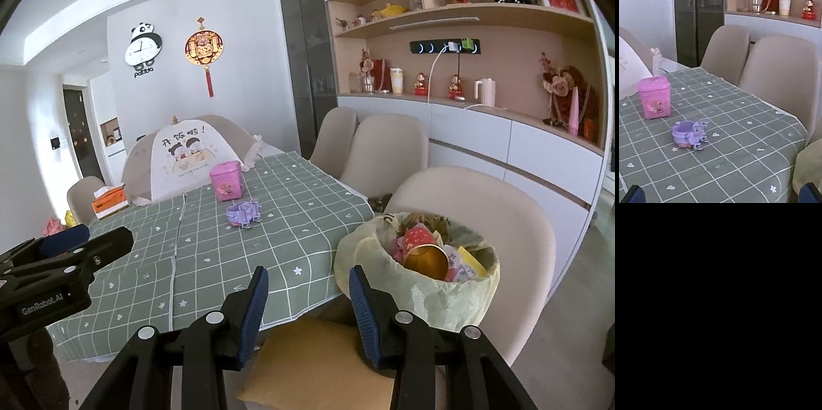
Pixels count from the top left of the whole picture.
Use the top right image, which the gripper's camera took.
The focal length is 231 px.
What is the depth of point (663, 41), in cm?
230.7
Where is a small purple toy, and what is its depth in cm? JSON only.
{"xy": [690, 134], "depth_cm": 45.5}
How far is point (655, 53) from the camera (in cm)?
105.6
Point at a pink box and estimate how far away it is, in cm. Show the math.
Position in the image: (654, 98)
Opposite edges: (652, 77), (659, 118)
Span in the image = √((659 − 652)² + (118 − 77)²) = 42 px
Physical span ≈ 10.7 cm
Distance from the camera = focal length × physical span ÷ span in the image = 231 × 10.7 ÷ 42 = 58.8 cm
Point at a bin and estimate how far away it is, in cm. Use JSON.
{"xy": [817, 168], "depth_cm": 39.0}
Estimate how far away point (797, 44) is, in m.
1.054
